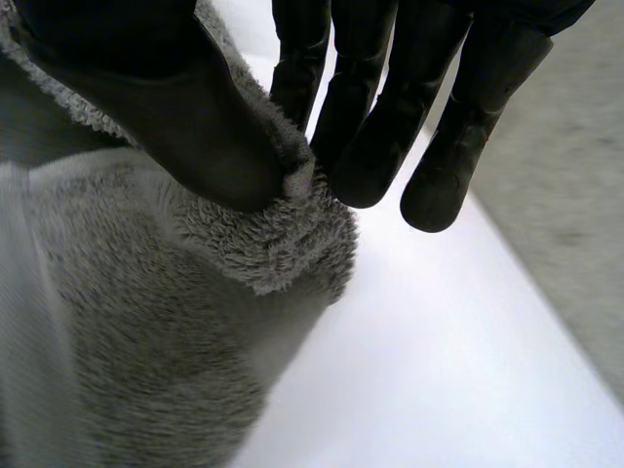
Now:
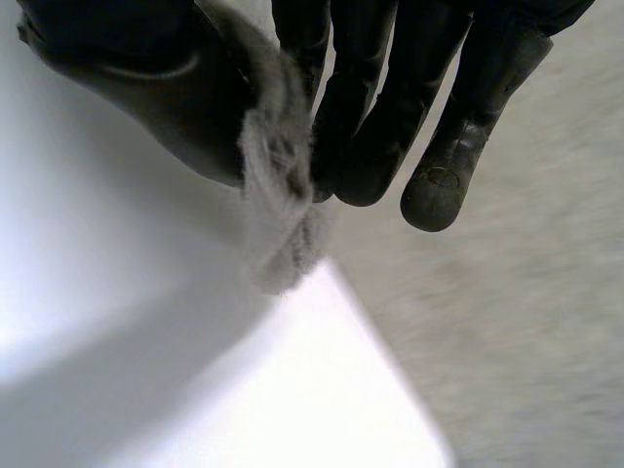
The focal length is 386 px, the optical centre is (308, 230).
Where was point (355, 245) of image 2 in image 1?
[597, 294]
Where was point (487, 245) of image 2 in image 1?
out of view
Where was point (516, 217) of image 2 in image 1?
out of view
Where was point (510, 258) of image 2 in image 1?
out of view
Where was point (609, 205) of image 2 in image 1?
out of view
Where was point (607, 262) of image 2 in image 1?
out of view
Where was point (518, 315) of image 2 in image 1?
out of view
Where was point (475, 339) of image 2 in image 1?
out of view
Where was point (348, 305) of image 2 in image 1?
[587, 369]
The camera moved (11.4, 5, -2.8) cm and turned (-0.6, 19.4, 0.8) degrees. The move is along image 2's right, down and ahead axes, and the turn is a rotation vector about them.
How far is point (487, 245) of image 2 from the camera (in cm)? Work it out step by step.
Same point in image 1: out of view, so can't triangulate
Depth by eye ≈ 51.9 cm
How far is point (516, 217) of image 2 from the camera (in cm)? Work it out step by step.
Same point in image 1: out of view, so can't triangulate
Depth by eye ≈ 49.8 cm
